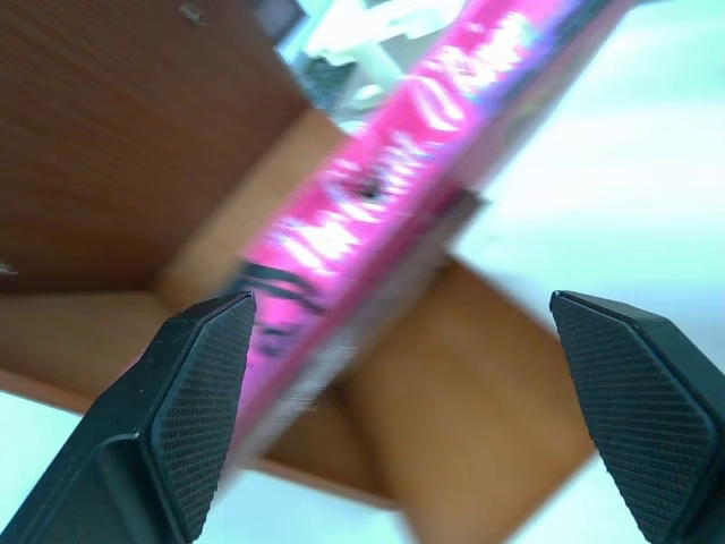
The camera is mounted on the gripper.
The distance from the camera to pixel column 58, row 17 is 16.7 cm.
In this image, the depth of pixel column 159, row 346 is roughly 7.3 cm.
Relative to the camera, pixel column 677, row 458 sits at a depth of 6.5 cm.
In this image, pixel column 163, row 119 is behind pixel column 146, row 35 by roughly 4.8 cm.
Pixel column 193, row 73 appears at a camera distance of 24.5 cm.
The image puts pixel column 190, row 99 at a depth of 25.7 cm.
